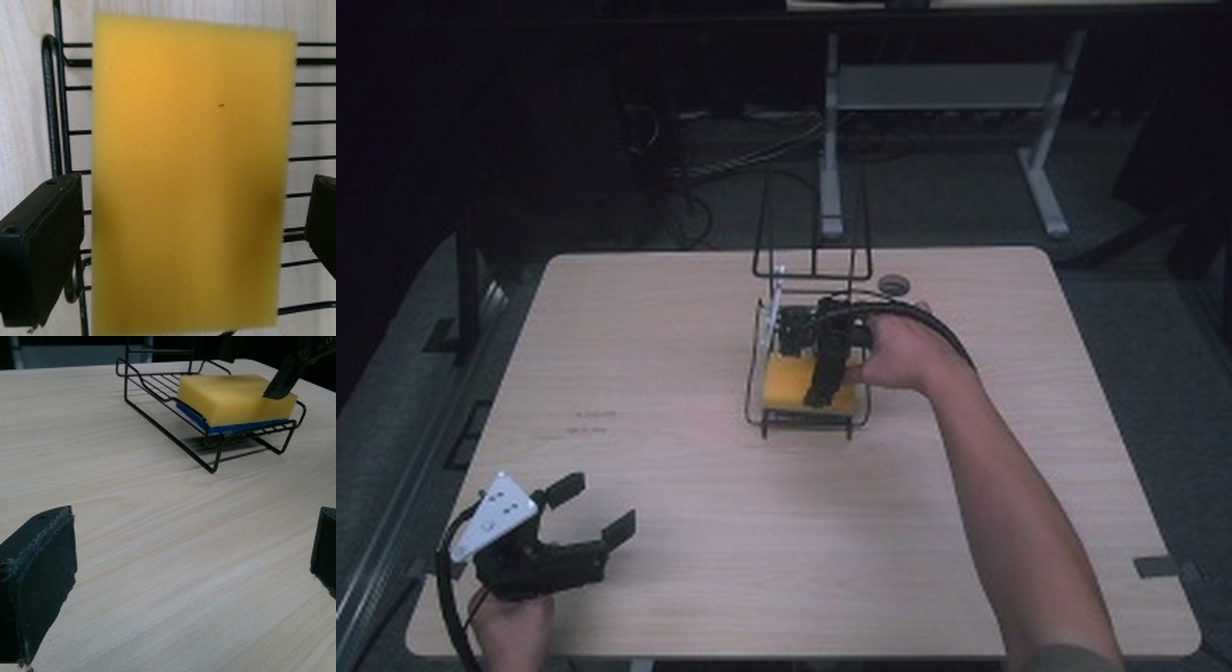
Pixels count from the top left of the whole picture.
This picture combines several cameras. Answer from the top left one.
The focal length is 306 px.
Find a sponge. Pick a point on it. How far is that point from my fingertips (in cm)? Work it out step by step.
Where the fingertips would meet: at (188, 185), depth ≈ 11.2 cm
Sponge: at (191, 174), depth ≈ 10.4 cm
Ahead = object depth − fingertip depth = 10.4 − 11.2 = -0.8 cm
Right of the fingertips ≈ 0.0 cm
Down from the fingertips ≈ -0.4 cm
Total distance = √(ahead² + right² + down²) = √((-0.8)² + 0.0² + (-0.4)²) = 0.9 cm
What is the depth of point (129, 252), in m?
0.105
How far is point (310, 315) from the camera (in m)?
0.202
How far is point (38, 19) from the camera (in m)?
0.153
